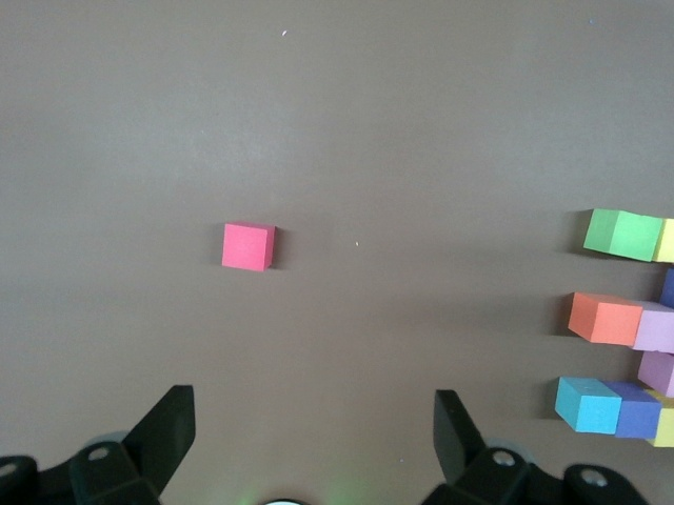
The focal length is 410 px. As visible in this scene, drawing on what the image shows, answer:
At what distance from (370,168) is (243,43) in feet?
0.820

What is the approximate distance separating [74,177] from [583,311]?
30.86 inches

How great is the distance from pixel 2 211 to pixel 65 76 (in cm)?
23.0

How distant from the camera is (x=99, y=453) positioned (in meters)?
0.110

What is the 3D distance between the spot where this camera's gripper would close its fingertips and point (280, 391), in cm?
52.7

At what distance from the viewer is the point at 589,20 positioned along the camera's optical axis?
0.556 m

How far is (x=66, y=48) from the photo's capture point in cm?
57.8

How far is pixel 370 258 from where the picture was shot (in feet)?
2.033

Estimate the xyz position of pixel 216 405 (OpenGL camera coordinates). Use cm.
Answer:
(-20.3, -24.4, -66.7)

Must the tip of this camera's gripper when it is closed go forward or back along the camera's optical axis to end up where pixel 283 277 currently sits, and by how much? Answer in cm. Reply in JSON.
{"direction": "forward", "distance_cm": 46.4}

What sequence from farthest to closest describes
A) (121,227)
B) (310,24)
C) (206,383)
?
(206,383) → (121,227) → (310,24)

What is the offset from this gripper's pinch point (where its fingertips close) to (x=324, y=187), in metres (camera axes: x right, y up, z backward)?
(-0.012, 0.164, -0.439)

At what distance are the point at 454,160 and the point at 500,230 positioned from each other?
0.126 m

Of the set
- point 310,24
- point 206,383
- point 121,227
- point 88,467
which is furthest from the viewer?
point 206,383

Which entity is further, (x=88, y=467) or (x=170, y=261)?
(x=170, y=261)

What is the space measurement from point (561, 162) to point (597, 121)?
7.4cm

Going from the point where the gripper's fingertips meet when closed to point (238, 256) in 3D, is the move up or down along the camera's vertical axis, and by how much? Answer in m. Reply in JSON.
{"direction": "up", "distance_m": 0.063}

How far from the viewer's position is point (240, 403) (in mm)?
665

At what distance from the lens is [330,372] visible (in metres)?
0.653

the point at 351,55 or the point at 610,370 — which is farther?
the point at 610,370

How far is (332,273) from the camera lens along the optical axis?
62.5 centimetres

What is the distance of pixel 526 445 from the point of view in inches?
26.24

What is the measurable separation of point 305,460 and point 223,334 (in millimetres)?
255

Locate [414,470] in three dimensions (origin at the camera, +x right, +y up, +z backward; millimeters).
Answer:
(124, -358, -679)

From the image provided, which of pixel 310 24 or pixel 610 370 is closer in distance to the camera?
pixel 310 24

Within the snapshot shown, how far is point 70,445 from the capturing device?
685 millimetres

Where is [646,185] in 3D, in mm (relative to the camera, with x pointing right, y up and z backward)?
(448, 105, -592)
